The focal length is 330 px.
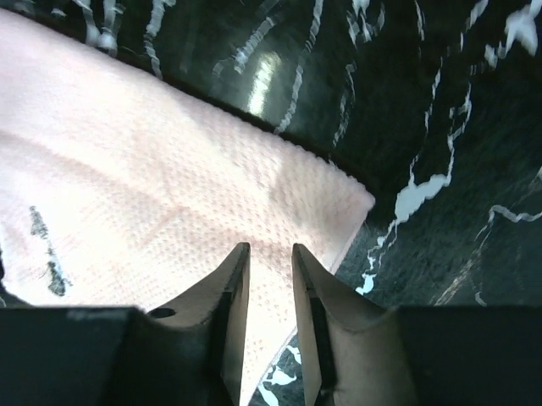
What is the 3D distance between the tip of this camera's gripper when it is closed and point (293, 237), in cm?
2.7

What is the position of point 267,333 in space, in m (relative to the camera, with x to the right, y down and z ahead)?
(-0.005, 0.079, 0.207)

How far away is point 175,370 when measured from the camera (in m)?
0.051

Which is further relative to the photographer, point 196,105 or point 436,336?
point 196,105

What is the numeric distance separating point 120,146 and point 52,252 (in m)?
0.128

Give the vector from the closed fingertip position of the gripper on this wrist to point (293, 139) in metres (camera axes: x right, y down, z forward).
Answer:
(0.011, -0.051, 0.008)

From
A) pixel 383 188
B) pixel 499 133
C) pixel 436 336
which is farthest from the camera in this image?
pixel 383 188

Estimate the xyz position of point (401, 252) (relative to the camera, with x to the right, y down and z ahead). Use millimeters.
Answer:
(62, 22, 160)

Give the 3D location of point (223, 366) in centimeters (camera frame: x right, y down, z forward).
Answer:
(-1.1, 3.6, 7.5)

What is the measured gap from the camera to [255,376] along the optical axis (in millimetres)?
229

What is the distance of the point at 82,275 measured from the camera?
253 mm

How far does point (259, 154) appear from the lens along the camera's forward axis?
0.162 metres

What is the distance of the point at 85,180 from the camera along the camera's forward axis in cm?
20.9

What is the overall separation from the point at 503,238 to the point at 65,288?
0.303 metres

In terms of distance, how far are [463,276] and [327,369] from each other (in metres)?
0.122

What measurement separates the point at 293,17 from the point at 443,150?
83mm

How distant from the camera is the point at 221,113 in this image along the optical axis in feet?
0.539

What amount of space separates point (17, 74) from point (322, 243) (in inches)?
8.06

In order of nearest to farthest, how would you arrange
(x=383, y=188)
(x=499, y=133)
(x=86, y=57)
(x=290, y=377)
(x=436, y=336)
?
(x=436, y=336) → (x=499, y=133) → (x=383, y=188) → (x=86, y=57) → (x=290, y=377)

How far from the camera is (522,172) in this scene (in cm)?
12.9

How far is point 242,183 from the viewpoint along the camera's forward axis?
17.1 cm

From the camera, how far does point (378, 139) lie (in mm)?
144

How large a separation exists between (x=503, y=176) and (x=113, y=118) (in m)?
0.193

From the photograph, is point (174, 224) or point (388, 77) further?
point (174, 224)

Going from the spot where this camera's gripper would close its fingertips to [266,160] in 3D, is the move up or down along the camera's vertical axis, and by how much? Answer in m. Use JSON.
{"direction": "up", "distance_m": 0.042}

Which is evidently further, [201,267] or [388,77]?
[201,267]

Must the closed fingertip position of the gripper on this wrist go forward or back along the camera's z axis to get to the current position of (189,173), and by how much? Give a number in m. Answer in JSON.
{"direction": "forward", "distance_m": 0.031}
